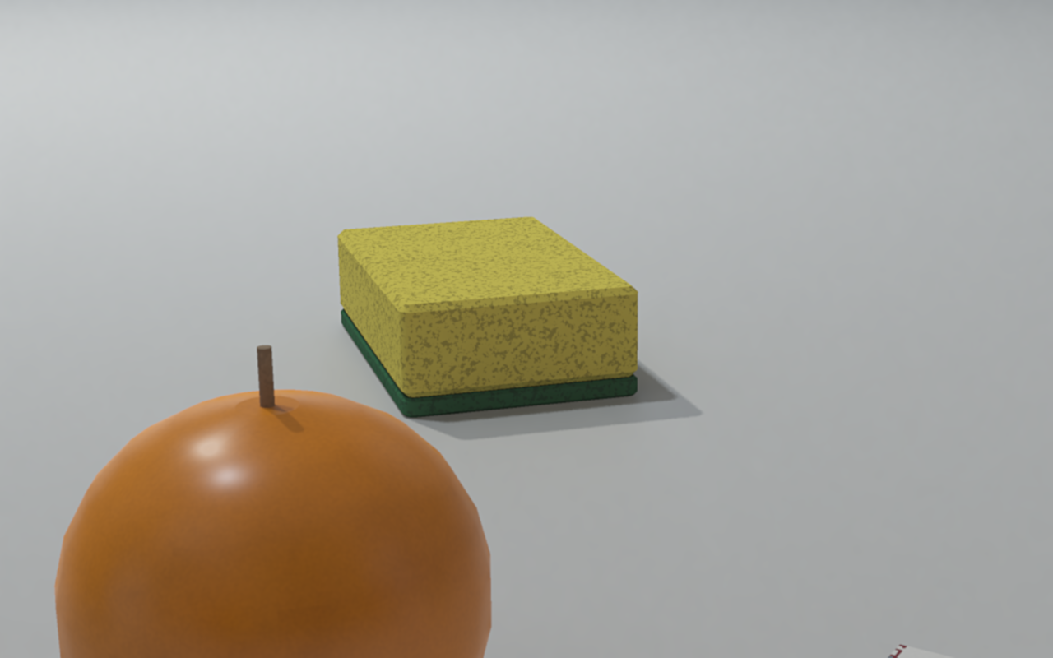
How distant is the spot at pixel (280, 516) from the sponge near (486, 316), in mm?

230 mm

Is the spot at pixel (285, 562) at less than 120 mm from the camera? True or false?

false

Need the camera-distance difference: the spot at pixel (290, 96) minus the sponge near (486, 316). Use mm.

690 mm

